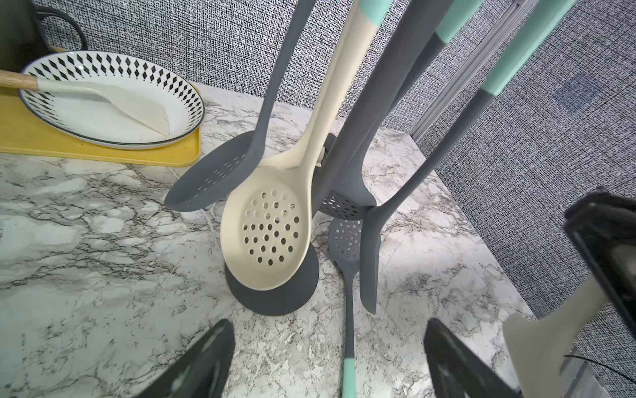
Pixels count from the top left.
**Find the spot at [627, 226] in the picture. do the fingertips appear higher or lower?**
Lower.

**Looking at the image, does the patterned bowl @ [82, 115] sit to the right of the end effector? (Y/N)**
N.

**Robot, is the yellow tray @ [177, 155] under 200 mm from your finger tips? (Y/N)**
N.

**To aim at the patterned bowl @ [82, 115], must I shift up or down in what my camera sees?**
up

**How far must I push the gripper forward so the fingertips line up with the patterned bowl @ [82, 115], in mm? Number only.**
259

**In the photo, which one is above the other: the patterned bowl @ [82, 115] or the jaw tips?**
The patterned bowl @ [82, 115].

